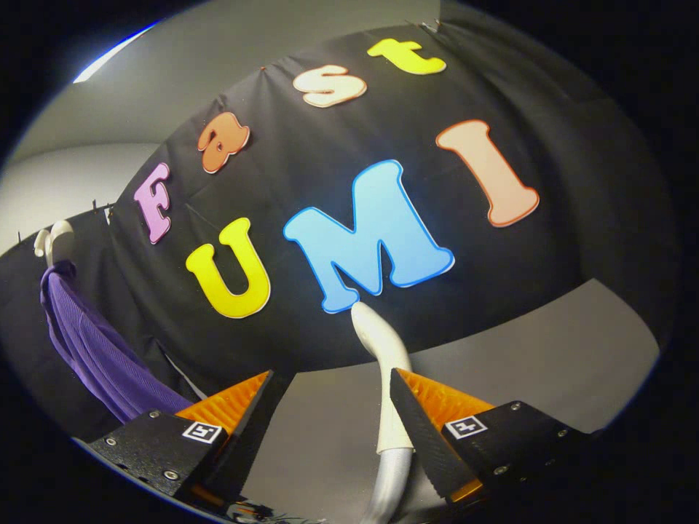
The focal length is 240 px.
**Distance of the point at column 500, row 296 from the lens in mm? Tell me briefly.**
Close to 485mm.

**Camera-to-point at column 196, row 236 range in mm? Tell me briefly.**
About 680mm.

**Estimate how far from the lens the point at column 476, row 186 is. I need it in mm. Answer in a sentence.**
The point at column 476, row 186 sits about 468mm away.

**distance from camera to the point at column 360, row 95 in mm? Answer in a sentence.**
Its depth is about 494mm.

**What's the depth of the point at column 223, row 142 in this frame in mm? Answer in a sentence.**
That's 616mm.

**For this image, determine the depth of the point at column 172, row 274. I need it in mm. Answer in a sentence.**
The camera is 721mm from the point at column 172, row 274.

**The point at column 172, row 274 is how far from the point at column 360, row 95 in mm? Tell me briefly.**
Roughly 932mm in a straight line.

